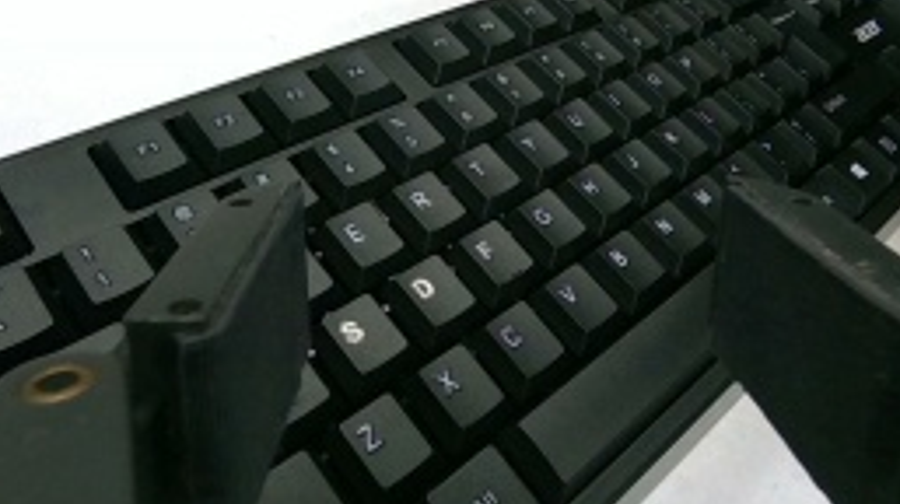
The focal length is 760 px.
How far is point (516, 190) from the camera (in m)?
0.19
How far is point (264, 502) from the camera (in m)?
0.13
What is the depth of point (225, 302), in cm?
7.4
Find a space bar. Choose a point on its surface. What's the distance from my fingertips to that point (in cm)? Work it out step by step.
Where the fingertips would meet: at (516, 229), depth: about 11.4 cm
Space bar: at (583, 425), depth: about 15.2 cm
Ahead = object depth - fingertip depth = 15.2 - 11.4 = 3.8 cm
Right of the fingertips: about 1.7 cm
Down from the fingertips: about 4.2 cm
Total distance = sqrt(ahead^2 + right^2 + down^2) = sqrt(3.8^2 + 1.7^2 + 4.2^2) = 5.9 cm
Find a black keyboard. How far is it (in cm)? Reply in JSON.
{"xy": [509, 141], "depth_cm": 19.6}
